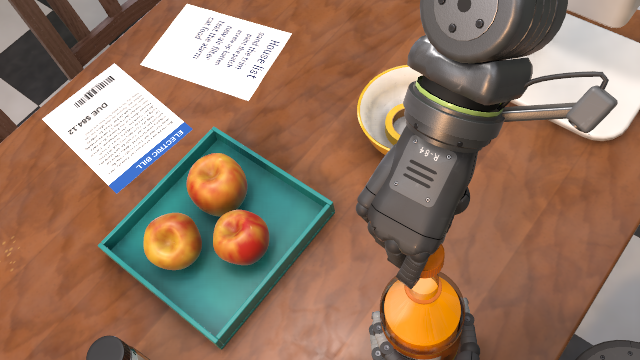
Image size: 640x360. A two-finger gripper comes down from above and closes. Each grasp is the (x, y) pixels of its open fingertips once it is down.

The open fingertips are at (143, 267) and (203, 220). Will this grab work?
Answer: Yes

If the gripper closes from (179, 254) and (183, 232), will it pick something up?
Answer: No

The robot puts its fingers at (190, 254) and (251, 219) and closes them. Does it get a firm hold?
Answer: No

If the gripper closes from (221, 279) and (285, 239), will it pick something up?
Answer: No

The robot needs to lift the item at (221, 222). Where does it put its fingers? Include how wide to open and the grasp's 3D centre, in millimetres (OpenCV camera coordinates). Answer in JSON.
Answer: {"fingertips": [[210, 259], [274, 222]], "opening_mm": 88, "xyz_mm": [-93, 73, 739]}

